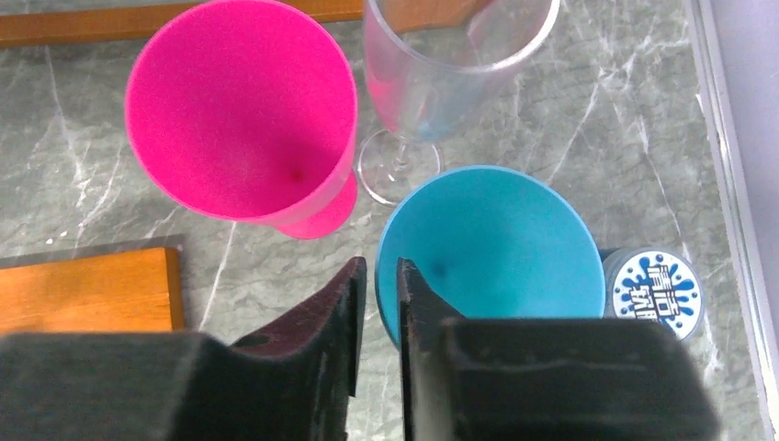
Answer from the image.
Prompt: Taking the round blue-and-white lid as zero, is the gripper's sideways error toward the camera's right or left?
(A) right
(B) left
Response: (B) left

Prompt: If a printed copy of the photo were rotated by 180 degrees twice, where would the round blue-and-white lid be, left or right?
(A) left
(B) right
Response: (B) right

